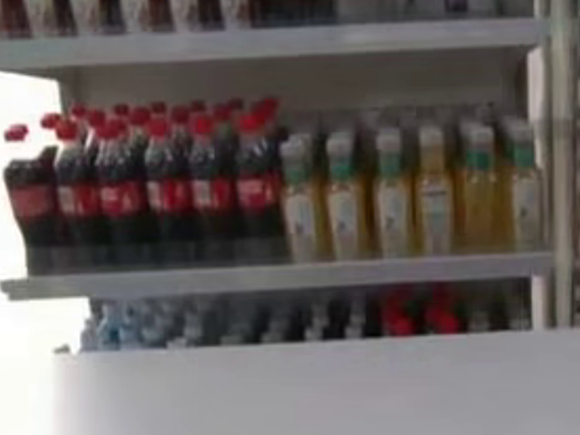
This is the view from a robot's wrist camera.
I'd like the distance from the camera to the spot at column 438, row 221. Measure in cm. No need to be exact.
111 centimetres.
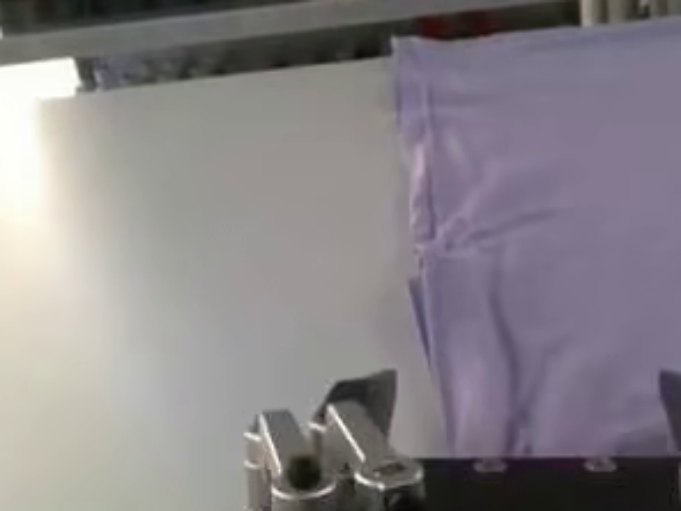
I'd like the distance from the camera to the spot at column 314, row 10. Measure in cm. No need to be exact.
105 centimetres.
